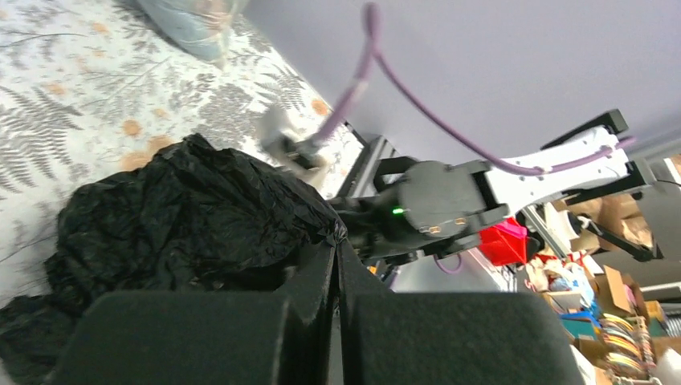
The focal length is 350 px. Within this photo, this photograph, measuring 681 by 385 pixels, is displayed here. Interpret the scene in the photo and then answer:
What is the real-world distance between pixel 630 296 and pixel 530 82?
11.627ft

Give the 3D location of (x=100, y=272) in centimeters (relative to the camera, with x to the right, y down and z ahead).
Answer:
(-21.0, 6.6, 29.7)

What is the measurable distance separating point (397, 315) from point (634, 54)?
0.712m

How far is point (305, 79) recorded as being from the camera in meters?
0.693

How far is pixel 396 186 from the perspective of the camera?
0.783 feet

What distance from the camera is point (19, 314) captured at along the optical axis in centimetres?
28.5

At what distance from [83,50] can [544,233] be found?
1.409m

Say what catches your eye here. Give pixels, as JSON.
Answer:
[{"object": "bag", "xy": [185, 212]}]

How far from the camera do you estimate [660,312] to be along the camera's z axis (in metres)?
3.264

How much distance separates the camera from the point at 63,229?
1.031 feet

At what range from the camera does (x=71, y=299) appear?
0.982ft

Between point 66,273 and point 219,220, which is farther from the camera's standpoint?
point 66,273

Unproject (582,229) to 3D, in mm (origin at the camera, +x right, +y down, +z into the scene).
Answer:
(878, 123, 1249)

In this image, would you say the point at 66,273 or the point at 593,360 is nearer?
the point at 66,273

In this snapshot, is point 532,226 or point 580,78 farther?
point 532,226

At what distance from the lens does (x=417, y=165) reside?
243 millimetres

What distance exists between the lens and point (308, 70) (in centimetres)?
70.1

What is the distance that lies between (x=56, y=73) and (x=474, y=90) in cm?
64.4
